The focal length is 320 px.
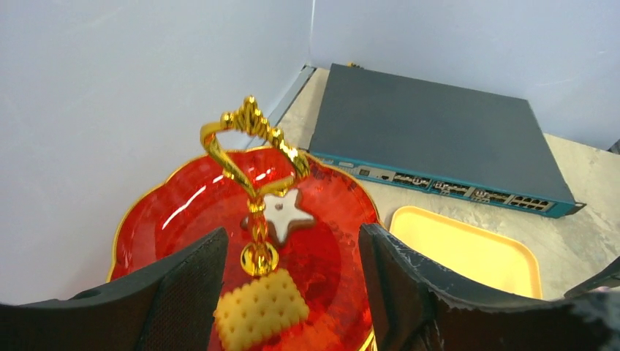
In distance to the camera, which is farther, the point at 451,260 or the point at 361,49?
the point at 361,49

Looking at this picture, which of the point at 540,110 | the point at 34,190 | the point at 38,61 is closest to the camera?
the point at 38,61

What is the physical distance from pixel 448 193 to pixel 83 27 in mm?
522

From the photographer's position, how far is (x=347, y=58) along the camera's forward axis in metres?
0.770

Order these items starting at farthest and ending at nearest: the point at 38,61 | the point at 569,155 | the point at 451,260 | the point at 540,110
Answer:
the point at 540,110 → the point at 569,155 → the point at 451,260 → the point at 38,61

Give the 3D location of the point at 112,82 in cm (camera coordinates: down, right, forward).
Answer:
(-8.7, -18.5, 28.4)

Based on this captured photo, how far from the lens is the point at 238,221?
20.3cm

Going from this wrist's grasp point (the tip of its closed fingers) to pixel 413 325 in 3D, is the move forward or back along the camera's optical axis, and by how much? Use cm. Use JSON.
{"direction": "back", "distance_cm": 7.3}

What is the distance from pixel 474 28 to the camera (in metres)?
0.635

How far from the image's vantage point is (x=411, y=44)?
697mm

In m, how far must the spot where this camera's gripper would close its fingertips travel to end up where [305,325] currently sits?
0.056

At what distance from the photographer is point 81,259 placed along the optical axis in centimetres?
30.5

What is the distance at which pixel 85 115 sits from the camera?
26.8 cm

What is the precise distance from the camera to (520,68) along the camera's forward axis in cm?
65.7

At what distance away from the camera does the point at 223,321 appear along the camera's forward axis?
16.3 centimetres

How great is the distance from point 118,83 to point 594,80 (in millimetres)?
829

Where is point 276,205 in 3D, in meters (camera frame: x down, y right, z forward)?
(0.018, -0.026, 0.214)

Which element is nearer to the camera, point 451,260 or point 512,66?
point 451,260

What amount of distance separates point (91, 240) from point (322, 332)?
272 millimetres

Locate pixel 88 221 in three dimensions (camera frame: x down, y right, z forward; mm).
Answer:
(42, -219, 300)

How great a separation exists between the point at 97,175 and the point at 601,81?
87.2 centimetres

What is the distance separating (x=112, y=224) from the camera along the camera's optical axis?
0.333 metres

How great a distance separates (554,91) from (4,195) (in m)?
0.884

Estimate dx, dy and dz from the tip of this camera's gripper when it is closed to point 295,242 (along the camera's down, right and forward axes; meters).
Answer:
(0.016, -0.004, 0.053)

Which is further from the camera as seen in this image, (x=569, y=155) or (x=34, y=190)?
(x=569, y=155)

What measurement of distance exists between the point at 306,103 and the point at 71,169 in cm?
47.2

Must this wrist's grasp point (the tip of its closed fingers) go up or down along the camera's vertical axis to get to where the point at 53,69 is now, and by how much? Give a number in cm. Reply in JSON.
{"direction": "up", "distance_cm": 10.7}
